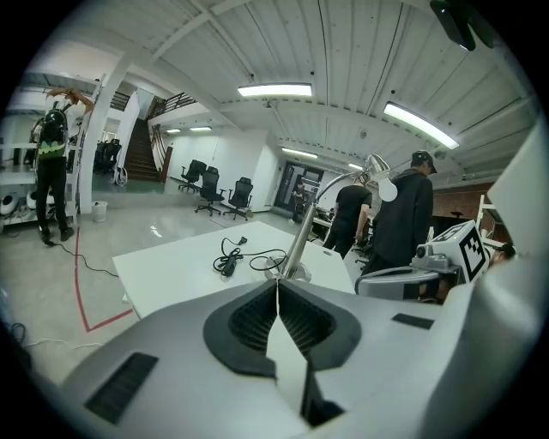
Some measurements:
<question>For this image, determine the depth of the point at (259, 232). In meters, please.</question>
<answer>roughly 0.72 metres</answer>
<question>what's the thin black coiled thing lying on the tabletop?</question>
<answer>a black cable</answer>
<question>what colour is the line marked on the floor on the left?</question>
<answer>The line on the floor is red.</answer>
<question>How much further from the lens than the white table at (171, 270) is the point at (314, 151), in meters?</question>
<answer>roughly 3.54 metres</answer>
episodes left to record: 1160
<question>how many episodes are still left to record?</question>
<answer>There are 1160 episodes left to record.</answer>
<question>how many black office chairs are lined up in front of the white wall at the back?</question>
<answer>There are three black office chairs in front of the white wall.</answer>
